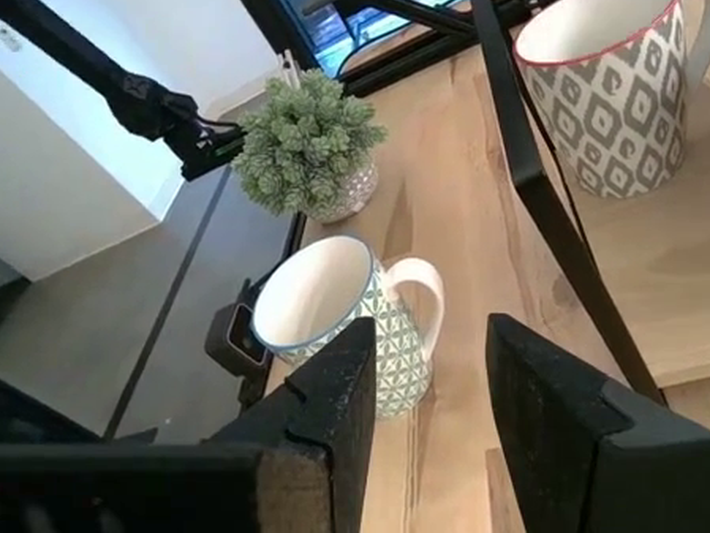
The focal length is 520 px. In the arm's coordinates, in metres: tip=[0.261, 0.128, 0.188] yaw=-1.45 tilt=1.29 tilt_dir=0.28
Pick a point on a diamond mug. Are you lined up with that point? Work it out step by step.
Diamond mug: pixel (611, 75)
Spot straight below the gripper: below the image
Offset right in the image ~ 0.085 m
Offset up in the image ~ 0.177 m
Image right, in the arm's axes = (cos(yaw), sin(yaw)) = (cos(-1.45), sin(-1.45)) = (0.121, -0.993)
Image up, in the arm's axes = (-sin(yaw), cos(yaw)) = (0.993, 0.121)
Move = offset right * image right + offset up * image up = 0.085 * (0.121, -0.993) + 0.177 * (0.993, 0.121) = (0.186, -0.063) m
Target = tip + move = (0.261, 0.128) + (0.186, -0.063) = (0.447, 0.065) m
Length of the move = sqrt(0.186**2 + (-0.063)**2) = 0.196 m
Lined up (within 0.02 m)? 0.196 >= 0.02, so no
